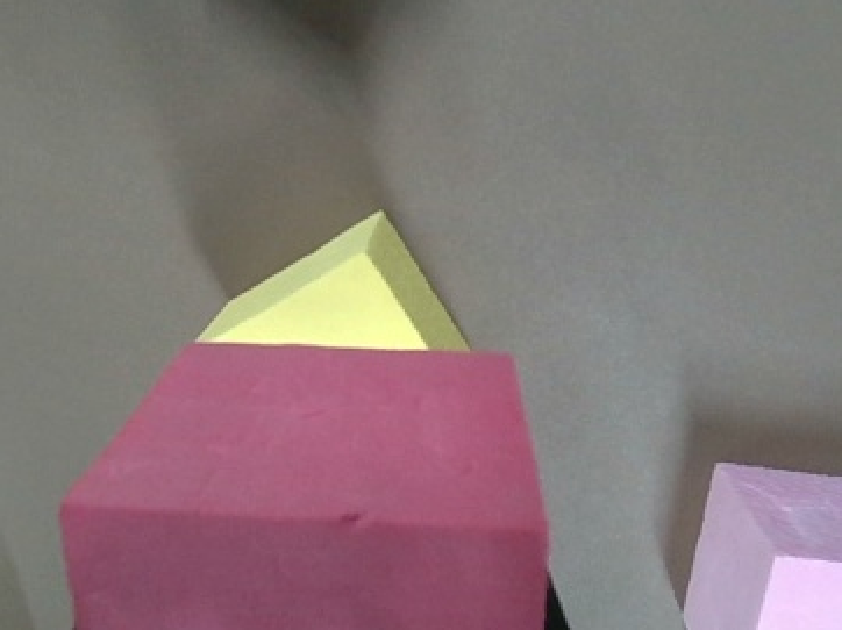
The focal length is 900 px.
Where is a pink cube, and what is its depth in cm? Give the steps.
Pixel: (305, 540)
Edges: (73, 588), (545, 588)
Apparent size = 545 - 73 = 472 px
True size ~ 6.0 cm
Distance = focal length * true size / apparent size = 900 * 6.0 / 472 = 11.4 cm
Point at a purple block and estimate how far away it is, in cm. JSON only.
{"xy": [829, 589], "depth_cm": 25.7}
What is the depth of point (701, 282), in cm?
29.7
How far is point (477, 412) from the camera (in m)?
0.142
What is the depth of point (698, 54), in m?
0.279
